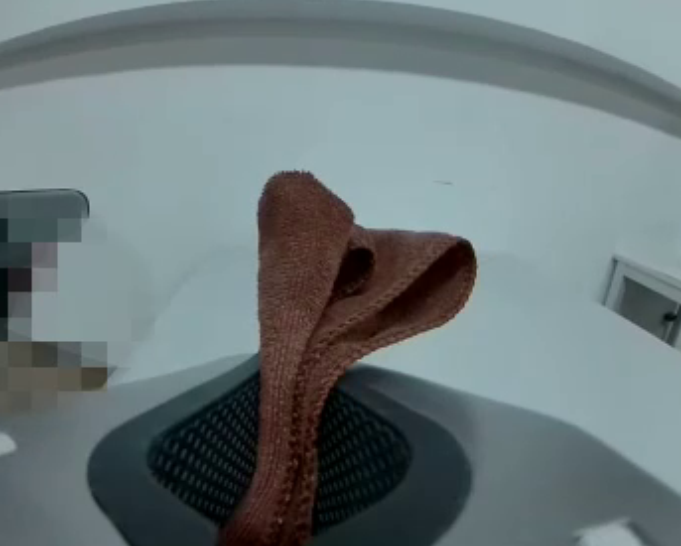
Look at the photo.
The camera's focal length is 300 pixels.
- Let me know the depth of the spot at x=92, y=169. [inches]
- about 31 inches
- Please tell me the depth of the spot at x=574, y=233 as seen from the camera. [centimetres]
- about 103 centimetres
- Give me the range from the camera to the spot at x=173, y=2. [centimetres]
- about 52 centimetres
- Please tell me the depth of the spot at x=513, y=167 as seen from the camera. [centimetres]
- about 91 centimetres
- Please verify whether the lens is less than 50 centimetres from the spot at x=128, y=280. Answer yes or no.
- no
